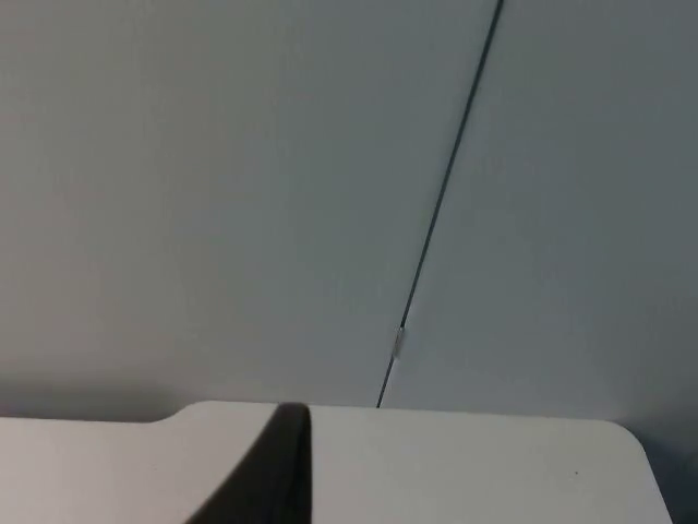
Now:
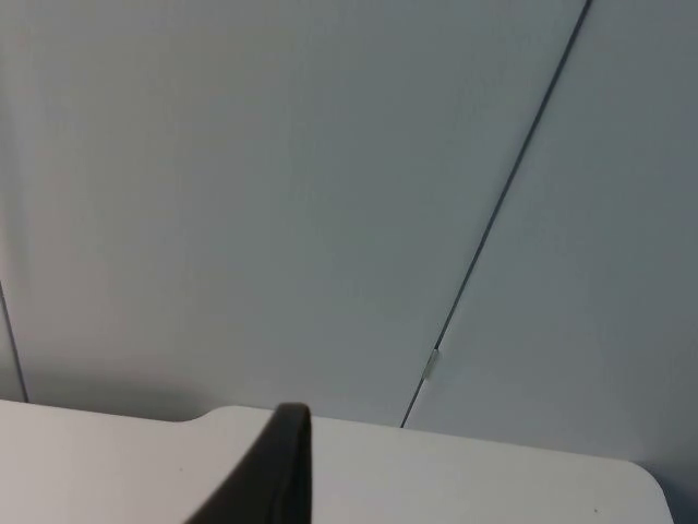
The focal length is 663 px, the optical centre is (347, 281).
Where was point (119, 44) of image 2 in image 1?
[38, 48]
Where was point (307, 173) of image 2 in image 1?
[248, 163]
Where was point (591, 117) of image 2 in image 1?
[526, 84]
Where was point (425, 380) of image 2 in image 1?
[395, 360]
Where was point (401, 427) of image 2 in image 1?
[377, 407]
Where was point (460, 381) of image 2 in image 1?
[430, 358]
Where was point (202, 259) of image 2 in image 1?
[154, 258]
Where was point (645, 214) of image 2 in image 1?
[591, 177]
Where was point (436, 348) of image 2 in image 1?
[402, 327]
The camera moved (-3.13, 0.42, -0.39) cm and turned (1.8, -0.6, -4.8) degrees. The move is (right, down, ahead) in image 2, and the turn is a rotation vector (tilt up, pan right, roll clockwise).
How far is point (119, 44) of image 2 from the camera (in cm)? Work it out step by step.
In image 1: (38, 48)
Lens distortion: small
With the camera's turn undone = (38, 48) rotated by (-1.8, 0.6, 4.8) degrees = (69, 48)
Parallax in x = 69 - 119 = -50 px
Pixels from centre = 69 - 347 = -278 px
Depth = (focal length * move right - pixels from centre * move ahead) / parallax = (663 * (-3.13) - (-278) * (-0.39)) / (-50) = (-2075.19 - 108.42) / (-50) = -2183.61 / (-50) = 43.7 cm
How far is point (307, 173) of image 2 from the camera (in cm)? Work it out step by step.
In image 1: (248, 163)
Lens distortion: small
With the camera's turn undone = (248, 163) rotated by (-1.8, 0.6, 4.8) degrees = (265, 177)
Parallax in x = 265 - 307 = -42 px
Pixels from centre = 265 - 347 = -82 px
Depth = (focal length * move right - pixels from centre * move ahead) / parallax = (663 * (-3.13) - (-82) * (-0.39)) / (-42) = (-2075.19 - 31.98) / (-42) = -2107.17 / (-42) = 50.2 cm
